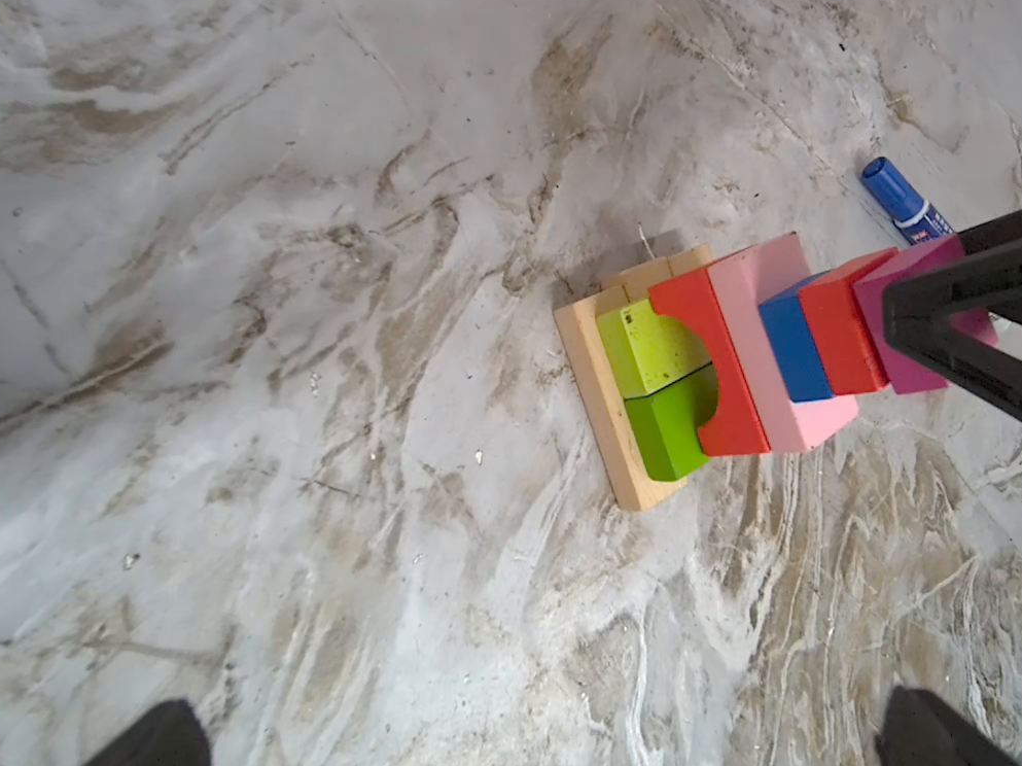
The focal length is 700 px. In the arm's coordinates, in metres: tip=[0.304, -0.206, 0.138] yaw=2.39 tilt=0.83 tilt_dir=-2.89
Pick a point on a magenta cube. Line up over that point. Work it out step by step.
Magenta cube: pixel (907, 373)
Where the gripper would land: (317, 618)
Gap right in the picture ≈ 0.119 m
Gap up in the picture ≈ 0.060 m
Picture right, in the arm's axes = (cos(yaw), sin(yaw)) = (cos(2.39), sin(2.39)) = (-0.731, 0.683)
Picture up, in the arm's axes = (-sin(yaw), cos(yaw)) = (-0.683, -0.731)
Move = gap right * picture right + gap up * picture up = 0.119 * (-0.731, 0.683) + 0.060 * (-0.683, -0.731) = (-0.128, 0.037) m
New position = tip + move = (0.304, -0.206) + (-0.128, 0.037) = (0.176, -0.169) m
Length of the move = sqrt((-0.128)^2 + 0.037^2) = 0.133 m
Lined up before moving (within 0.02 m)? 0.133 >= 0.02, so no
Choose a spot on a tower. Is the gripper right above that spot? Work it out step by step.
Tower: pixel (728, 348)
Where the gripper would land: (317, 618)
Gap right in the picture ≈ 0.107 m
Gap up in the picture ≈ 0.074 m
Picture right, in the arm's axes = (cos(yaw), sin(yaw)) = (cos(2.39), sin(2.39)) = (-0.731, 0.683)
Picture up, in the arm's axes = (-sin(yaw), cos(yaw)) = (-0.683, -0.731)
Move = gap right * picture right + gap up * picture up = 0.107 * (-0.731, 0.683) + 0.074 * (-0.683, -0.731) = (-0.129, 0.019) m
New position = tip + move = (0.304, -0.206) + (-0.129, 0.019) = (0.175, -0.187) m
Length of the move = sqrt((-0.129)^2 + 0.019^2) = 0.130 m
Lined up (within 0.02 m)? 0.130 >= 0.02, so no
